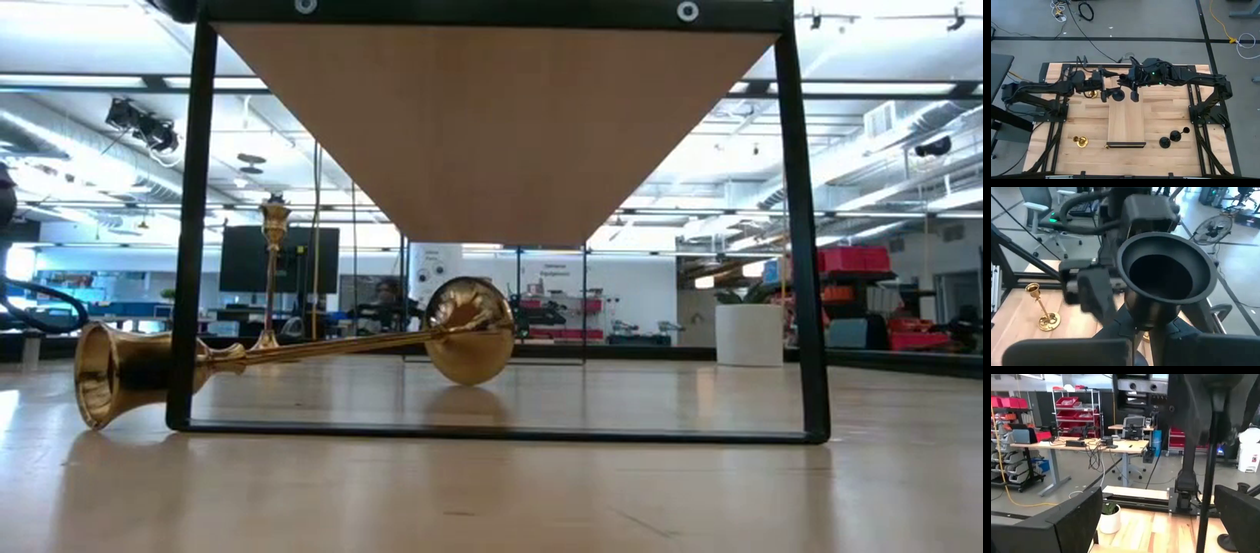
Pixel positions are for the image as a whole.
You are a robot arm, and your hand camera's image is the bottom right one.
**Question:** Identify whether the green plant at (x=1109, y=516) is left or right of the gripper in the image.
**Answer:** Left

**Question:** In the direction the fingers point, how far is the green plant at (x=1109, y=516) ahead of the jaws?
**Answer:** ~33.1 centimeters

